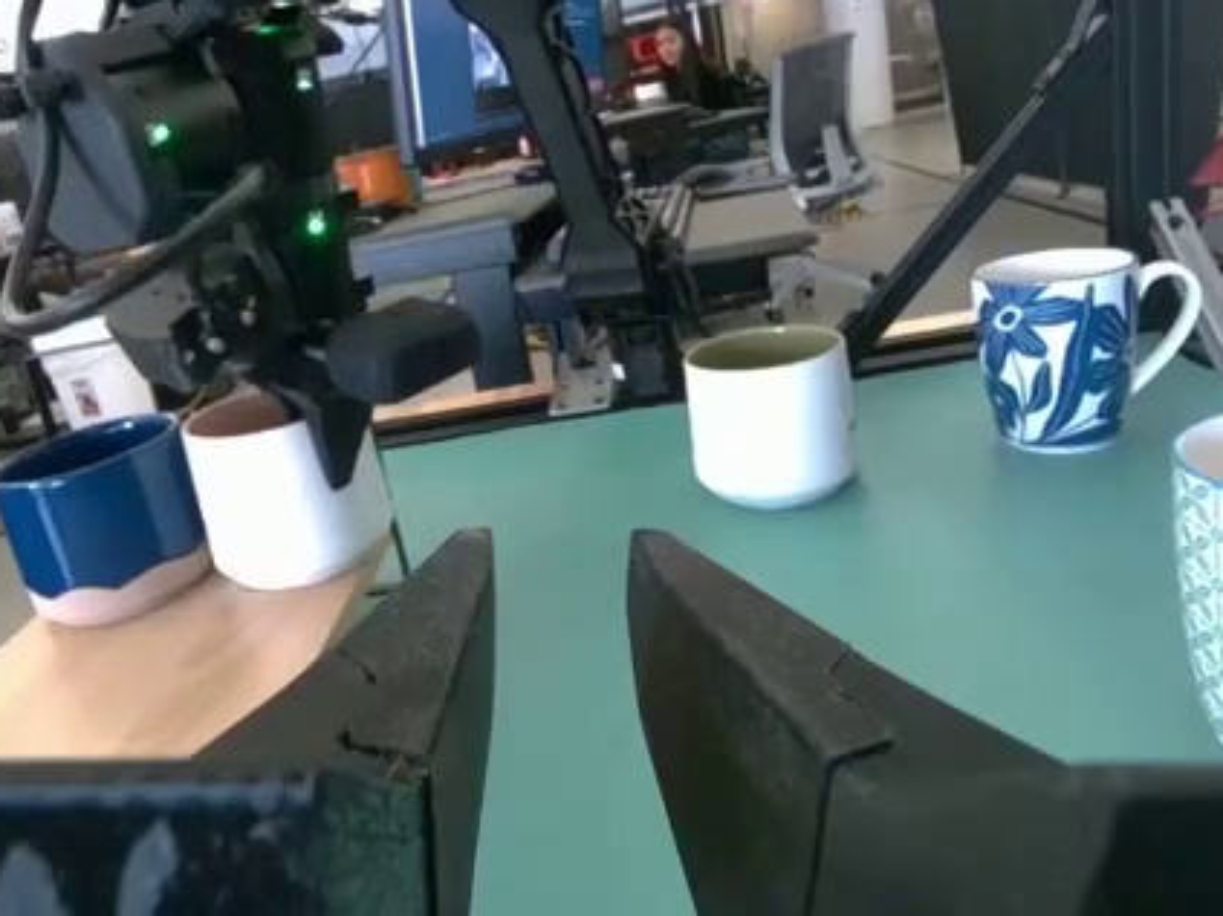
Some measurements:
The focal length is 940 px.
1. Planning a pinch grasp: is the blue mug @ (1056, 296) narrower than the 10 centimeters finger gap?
no
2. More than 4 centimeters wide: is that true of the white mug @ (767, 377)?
yes
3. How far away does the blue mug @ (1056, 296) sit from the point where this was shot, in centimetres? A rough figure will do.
Estimated at 51 centimeters.
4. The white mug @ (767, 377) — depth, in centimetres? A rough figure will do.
That's 54 centimeters.
